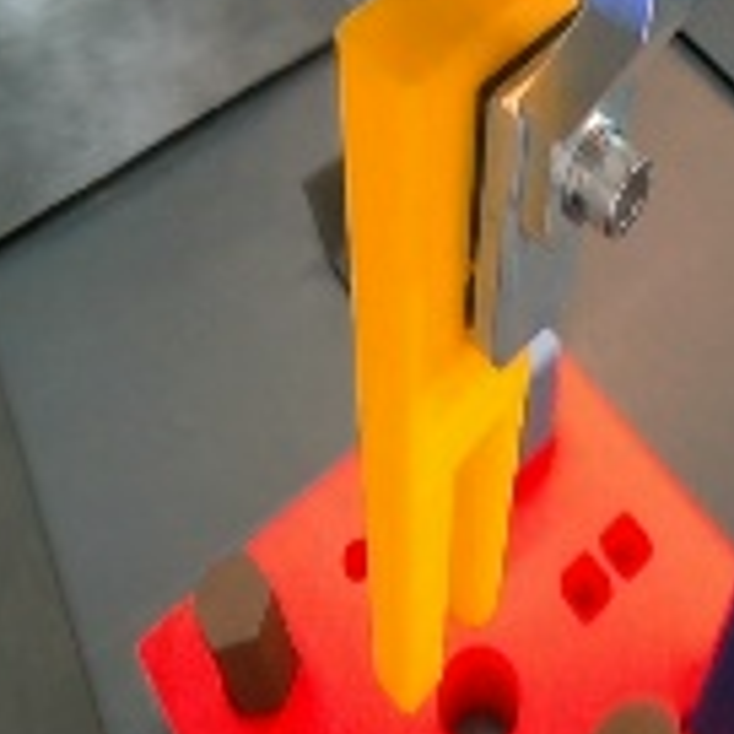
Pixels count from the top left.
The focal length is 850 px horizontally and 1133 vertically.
From the look of it, the short brown peg at x=240, y=628 is 12.6 in from the camera.
Measured from the camera, the surface at x=94, y=272 is 22.5 in away.
The camera sees the surface at x=639, y=720 at a depth of 9.2 in.
The 3D distance between the short brown peg at x=240, y=628 and the surface at x=402, y=553 comes to 6.3 in.
The z-distance from the camera to the surface at x=67, y=186 is 23.5 in.
